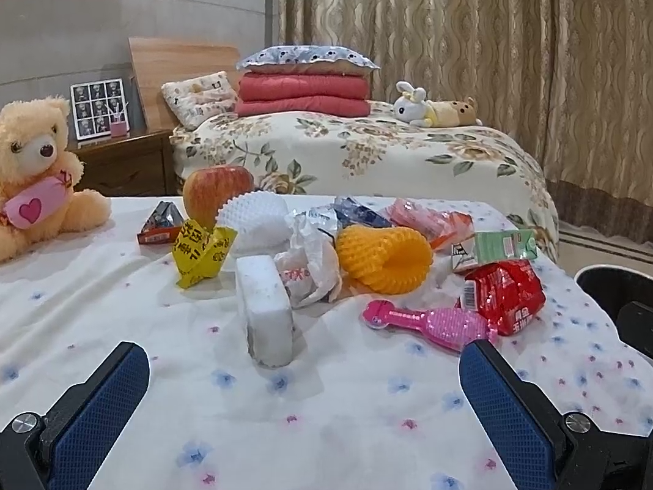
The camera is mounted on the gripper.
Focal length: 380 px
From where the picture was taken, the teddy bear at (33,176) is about 37.6 cm away.
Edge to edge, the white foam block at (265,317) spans 3.1 cm.
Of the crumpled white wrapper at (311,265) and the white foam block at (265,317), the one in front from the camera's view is the white foam block.
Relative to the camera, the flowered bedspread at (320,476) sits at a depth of 16.4 cm.
